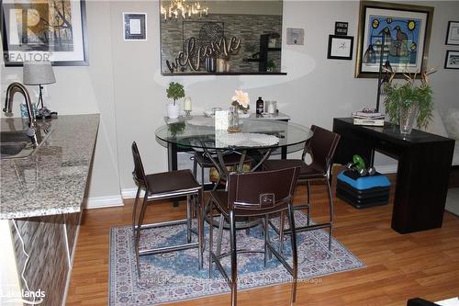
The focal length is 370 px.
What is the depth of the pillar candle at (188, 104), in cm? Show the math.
Edges: (187, 96), (187, 111)
Physical size ≈ 13.9 cm
Size in pixels = 111 − 96 = 15 px
Depth = focal length × physical size ÷ size in pixels = 370 × 13.9 ÷ 15 = 342.9 cm
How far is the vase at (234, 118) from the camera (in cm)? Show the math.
Edges: (233, 106), (233, 132)
Physical size ≈ 20.5 cm
Size in pixels = 132 − 106 = 26 px
Depth = focal length × physical size ÷ size in pixels = 370 × 20.5 ÷ 26 = 291.7 cm
